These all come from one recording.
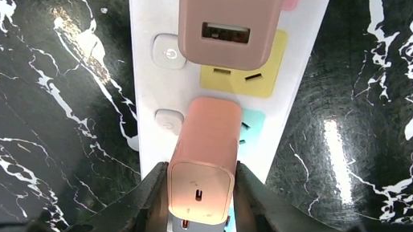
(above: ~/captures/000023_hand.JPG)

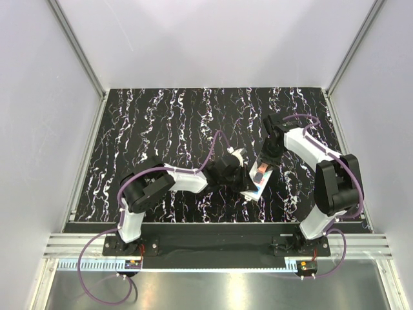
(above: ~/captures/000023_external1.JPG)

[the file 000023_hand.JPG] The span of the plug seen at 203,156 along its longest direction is 6 cm.
